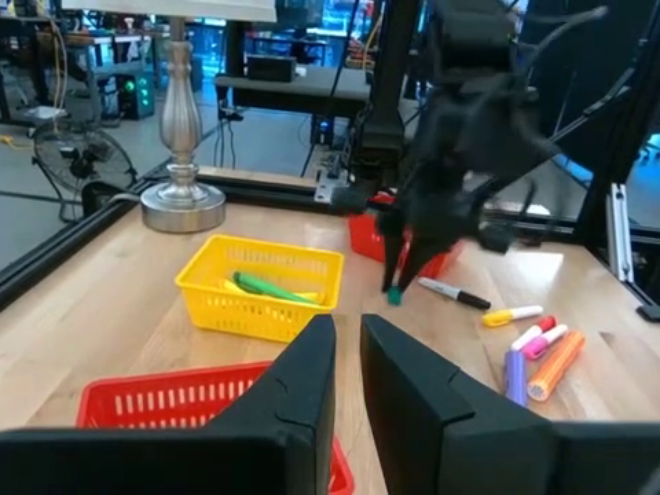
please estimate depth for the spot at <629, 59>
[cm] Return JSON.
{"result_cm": 70.7}
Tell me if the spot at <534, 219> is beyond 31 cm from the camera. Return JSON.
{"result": true}
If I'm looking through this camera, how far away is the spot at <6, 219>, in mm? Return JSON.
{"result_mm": 2307}
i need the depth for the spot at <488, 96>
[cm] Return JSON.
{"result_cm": 34.8}
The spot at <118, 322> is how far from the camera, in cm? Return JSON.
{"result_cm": 43.1}
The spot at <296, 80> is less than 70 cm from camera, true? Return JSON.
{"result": false}
